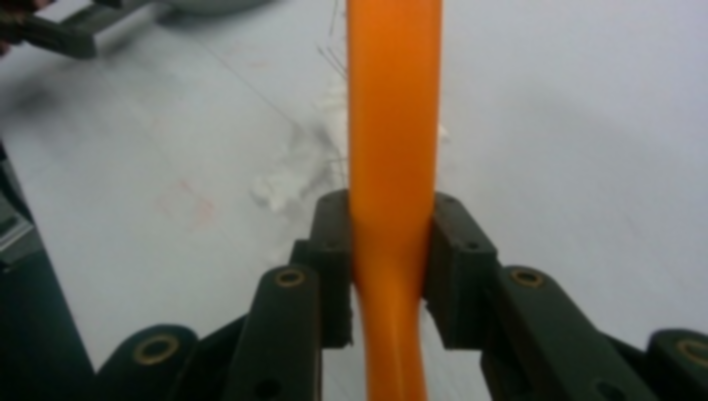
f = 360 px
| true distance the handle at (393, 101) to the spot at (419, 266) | 1.6 in |
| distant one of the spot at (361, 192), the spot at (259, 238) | The spot at (259, 238) |
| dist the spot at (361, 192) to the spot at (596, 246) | 6.9 in |
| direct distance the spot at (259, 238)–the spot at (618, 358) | 8.4 in |
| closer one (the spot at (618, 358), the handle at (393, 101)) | The spot at (618, 358) |
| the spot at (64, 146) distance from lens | 12.4 in |
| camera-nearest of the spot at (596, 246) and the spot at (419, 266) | The spot at (419, 266) |
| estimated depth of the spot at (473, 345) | 3.1 in |
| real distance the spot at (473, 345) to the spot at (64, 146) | 14.8 in |
